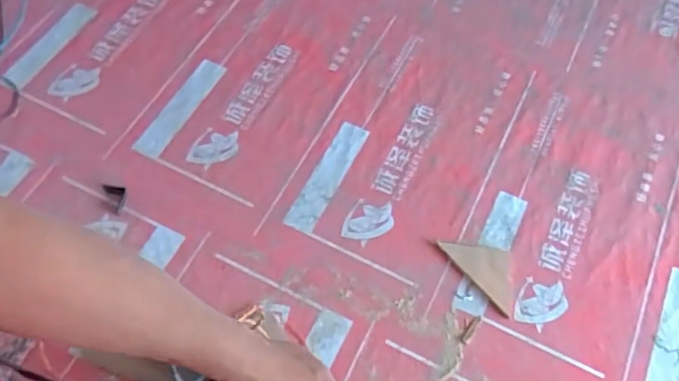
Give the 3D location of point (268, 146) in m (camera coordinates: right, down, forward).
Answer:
(-0.212, -0.132, 1.755)

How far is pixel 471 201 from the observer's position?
1.641 meters

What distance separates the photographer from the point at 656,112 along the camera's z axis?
1.744 metres

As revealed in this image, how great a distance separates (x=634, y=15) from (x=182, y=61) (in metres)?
1.481

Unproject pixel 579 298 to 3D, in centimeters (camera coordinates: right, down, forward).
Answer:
(62.1, 28.0, 150.8)

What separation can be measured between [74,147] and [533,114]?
138.9cm

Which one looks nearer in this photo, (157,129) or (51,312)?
(51,312)

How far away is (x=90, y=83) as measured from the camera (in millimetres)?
1866

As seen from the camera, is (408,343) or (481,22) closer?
(408,343)

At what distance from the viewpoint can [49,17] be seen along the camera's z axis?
199.3 cm

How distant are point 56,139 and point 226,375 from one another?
5.060 feet

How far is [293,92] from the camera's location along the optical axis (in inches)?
72.72

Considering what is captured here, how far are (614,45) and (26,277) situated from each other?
6.182 feet

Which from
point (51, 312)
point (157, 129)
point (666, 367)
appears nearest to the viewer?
point (51, 312)

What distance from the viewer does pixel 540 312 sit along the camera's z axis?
1496 mm

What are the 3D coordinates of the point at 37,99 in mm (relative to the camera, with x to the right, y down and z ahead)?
(-950, -285, 1834)

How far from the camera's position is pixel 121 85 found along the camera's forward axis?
1.881 m

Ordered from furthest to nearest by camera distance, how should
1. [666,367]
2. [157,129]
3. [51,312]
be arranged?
[157,129]
[666,367]
[51,312]

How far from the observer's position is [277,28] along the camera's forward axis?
196.4cm

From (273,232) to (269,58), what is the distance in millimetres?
626

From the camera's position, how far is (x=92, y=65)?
1909mm

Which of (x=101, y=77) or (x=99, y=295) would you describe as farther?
(x=101, y=77)

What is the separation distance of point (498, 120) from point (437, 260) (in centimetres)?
49.2
